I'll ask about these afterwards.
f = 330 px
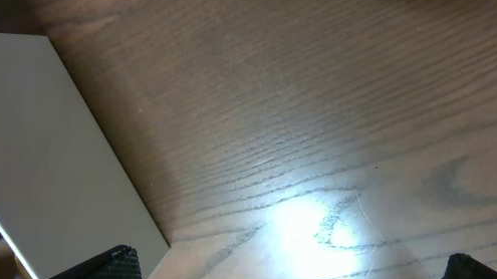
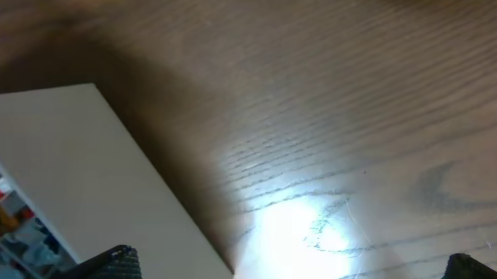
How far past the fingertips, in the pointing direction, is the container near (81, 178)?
about 0.092 metres

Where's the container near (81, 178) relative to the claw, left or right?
left

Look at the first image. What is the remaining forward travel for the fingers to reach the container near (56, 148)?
about 0.113 metres

